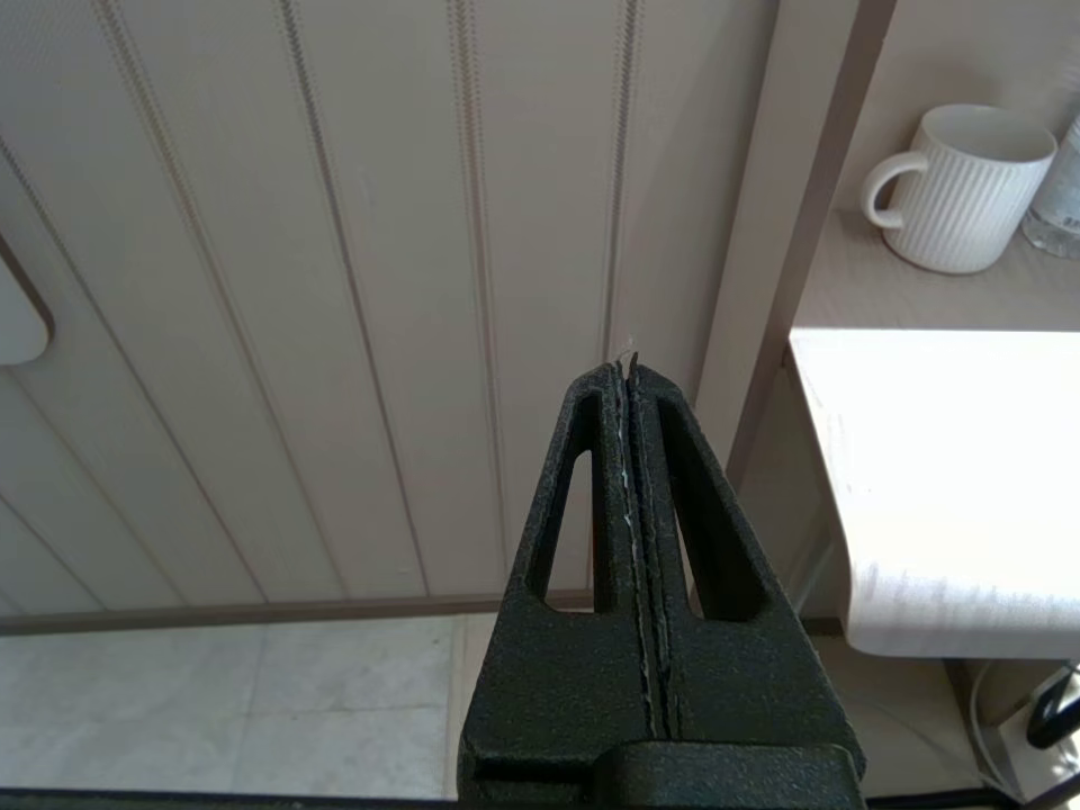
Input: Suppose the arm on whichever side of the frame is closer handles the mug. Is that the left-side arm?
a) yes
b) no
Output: b
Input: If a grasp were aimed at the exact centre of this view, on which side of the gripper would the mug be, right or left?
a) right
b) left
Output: a
